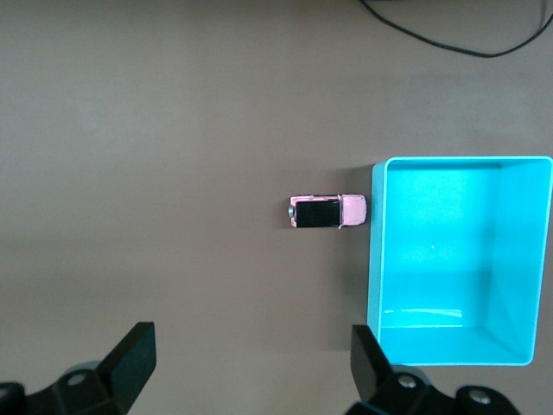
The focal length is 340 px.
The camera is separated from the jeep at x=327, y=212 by 535 mm.
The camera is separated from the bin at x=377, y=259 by 520 mm.
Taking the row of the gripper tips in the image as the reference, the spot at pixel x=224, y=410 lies below it.
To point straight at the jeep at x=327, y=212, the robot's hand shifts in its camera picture up.
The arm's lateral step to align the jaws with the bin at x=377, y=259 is 168 mm to the right.
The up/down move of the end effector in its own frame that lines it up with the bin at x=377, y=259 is 61 mm down.
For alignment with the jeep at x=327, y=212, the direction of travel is right.
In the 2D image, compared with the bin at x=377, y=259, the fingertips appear lower.
